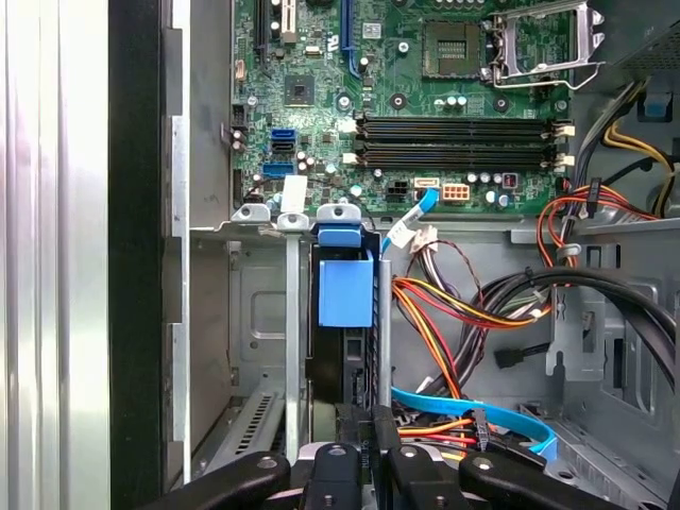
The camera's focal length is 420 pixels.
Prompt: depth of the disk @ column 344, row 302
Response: About 16.8 cm

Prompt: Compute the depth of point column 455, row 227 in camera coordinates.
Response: About 31.9 cm

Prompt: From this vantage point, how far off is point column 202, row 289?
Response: About 25.0 cm

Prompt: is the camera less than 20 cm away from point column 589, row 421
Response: Nope

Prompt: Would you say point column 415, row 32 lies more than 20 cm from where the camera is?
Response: Yep

